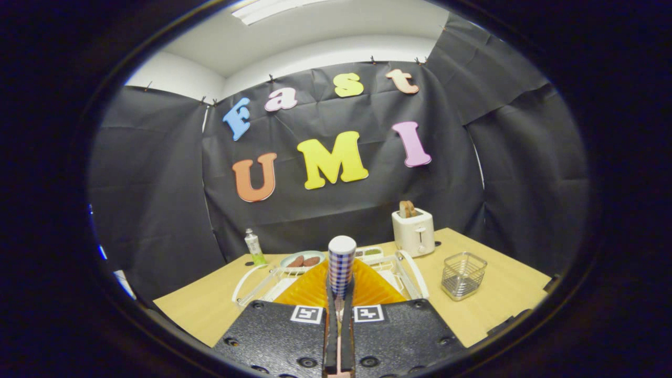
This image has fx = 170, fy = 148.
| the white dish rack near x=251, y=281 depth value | 0.486 m. |
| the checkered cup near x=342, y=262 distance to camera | 0.084 m. |
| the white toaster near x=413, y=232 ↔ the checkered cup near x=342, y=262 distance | 0.519 m. |
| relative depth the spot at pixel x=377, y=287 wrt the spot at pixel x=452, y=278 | -0.190 m. |
